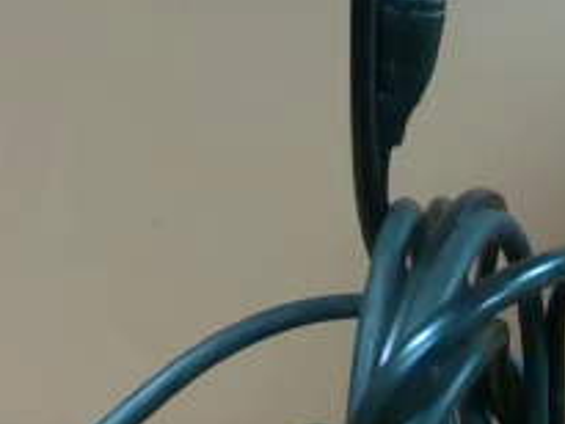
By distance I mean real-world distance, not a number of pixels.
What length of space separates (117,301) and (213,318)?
0.261 feet

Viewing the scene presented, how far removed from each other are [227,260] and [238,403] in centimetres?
13.9

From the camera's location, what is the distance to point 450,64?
0.701 metres

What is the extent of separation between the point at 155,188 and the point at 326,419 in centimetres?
28.3

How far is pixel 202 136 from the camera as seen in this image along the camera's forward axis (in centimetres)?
66.5

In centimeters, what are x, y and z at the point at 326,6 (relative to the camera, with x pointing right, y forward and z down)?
(3.4, 65.0, -15.1)

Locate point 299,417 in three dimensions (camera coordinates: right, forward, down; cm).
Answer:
(1.7, 80.3, 18.0)

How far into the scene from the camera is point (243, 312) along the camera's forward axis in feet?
2.432

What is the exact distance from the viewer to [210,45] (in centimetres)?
63.6

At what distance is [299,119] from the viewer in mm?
682

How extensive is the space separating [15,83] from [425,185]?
1.088 ft

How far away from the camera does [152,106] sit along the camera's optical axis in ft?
2.110

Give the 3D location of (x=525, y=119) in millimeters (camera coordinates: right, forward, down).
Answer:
(209, 747, -79)

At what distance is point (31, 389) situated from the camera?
71.1cm

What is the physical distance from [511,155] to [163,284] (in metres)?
0.310

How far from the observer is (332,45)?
0.664 meters

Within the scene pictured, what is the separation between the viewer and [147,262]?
69.6 centimetres
